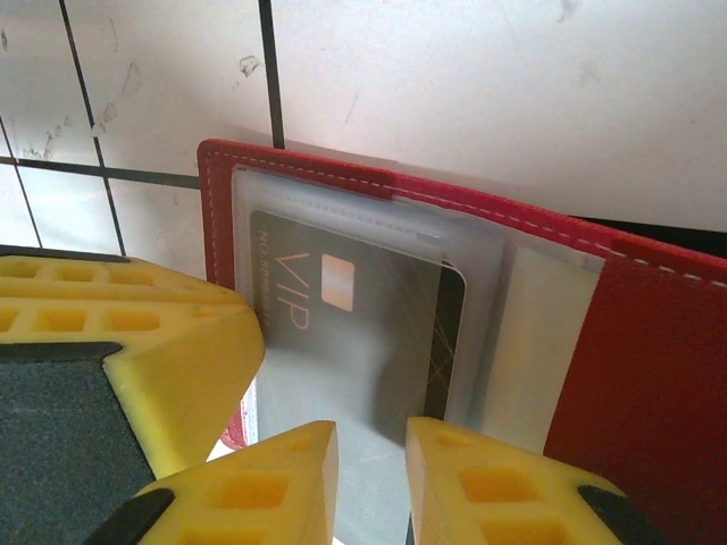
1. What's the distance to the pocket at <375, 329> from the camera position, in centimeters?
9.5 cm
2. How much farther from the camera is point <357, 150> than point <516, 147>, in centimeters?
2.0 cm
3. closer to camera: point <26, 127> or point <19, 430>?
Point <19, 430>
